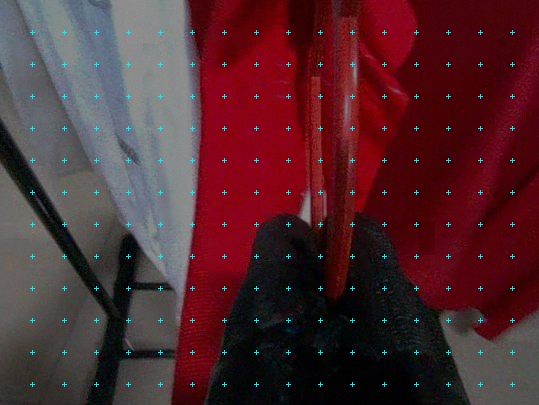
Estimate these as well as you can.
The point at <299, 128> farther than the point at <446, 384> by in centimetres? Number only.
9.5

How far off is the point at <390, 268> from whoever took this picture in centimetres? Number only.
6.9

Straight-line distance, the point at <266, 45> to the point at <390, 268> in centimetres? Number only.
10.7

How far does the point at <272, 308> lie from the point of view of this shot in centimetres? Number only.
6.0

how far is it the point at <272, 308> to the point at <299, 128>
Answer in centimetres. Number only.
10.0

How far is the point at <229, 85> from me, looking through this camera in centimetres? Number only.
14.4

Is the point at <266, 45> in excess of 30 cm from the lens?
no

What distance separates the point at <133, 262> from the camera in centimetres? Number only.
88.6

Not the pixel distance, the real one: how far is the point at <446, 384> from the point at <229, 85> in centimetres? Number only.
11.6

